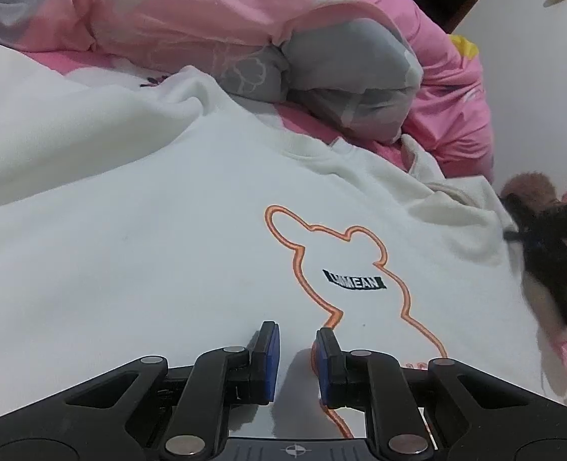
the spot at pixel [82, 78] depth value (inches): 9.5
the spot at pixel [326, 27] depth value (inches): 13.4
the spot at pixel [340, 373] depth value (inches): 4.0
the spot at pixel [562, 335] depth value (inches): 14.8
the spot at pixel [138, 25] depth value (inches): 10.1
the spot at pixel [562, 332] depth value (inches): 14.7
